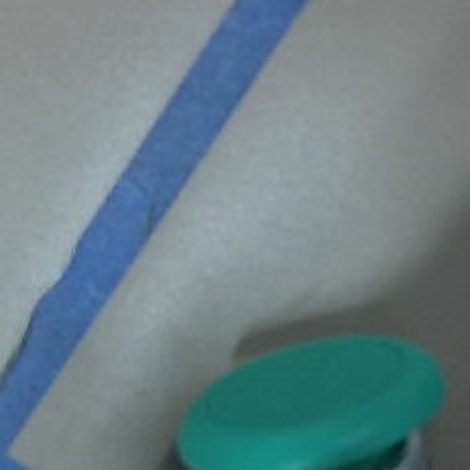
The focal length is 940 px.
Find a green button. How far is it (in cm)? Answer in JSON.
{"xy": [318, 409], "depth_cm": 14.0}
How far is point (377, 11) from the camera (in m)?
0.154
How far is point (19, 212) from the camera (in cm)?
16.3
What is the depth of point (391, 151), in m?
0.158
